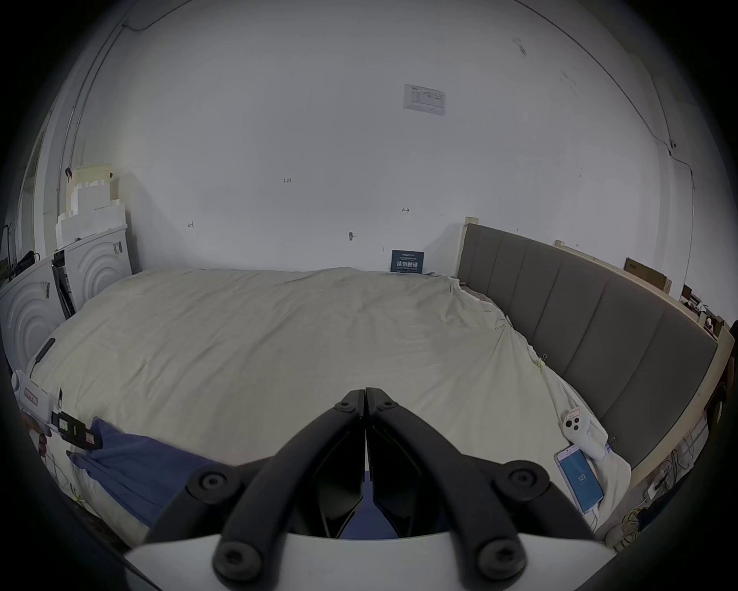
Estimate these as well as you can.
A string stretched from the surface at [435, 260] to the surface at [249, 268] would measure 105.0cm.
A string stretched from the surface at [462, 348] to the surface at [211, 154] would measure 147.8cm.
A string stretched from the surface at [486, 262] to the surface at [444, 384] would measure 60.5cm.
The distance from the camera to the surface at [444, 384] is 41.9cm.
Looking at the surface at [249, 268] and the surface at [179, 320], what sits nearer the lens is the surface at [179, 320].
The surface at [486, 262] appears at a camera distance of 81.4cm.
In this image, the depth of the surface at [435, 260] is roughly 117.5cm.
